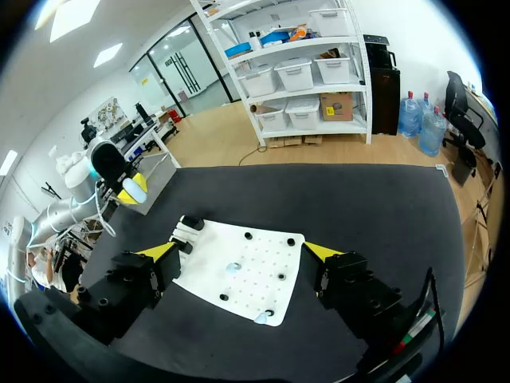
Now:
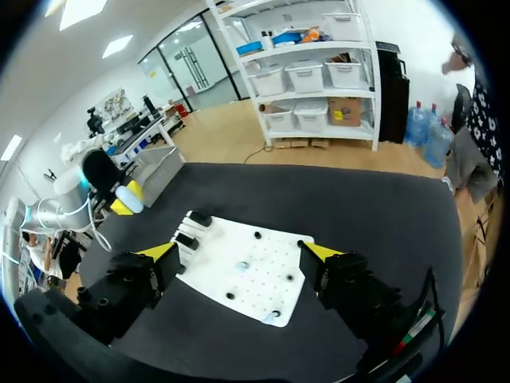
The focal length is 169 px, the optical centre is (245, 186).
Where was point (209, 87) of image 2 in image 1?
[200, 91]
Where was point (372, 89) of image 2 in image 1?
[362, 83]
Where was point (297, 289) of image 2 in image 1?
[289, 287]
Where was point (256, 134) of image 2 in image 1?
[249, 135]
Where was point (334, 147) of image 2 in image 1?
[327, 143]
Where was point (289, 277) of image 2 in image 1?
[281, 276]
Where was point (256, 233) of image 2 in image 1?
[247, 234]
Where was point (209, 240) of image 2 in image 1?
[202, 243]
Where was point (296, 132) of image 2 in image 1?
[288, 131]
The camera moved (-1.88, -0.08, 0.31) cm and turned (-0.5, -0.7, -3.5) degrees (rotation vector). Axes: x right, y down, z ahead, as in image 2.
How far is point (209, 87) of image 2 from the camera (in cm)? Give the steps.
In image 1: (200, 91)
Lens distortion: too large to triangulate
Depth by eye ≈ 344.1 cm
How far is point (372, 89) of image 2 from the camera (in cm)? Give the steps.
In image 1: (362, 83)
Lens distortion: too large to triangulate
Depth by eye ≈ 92.0 cm
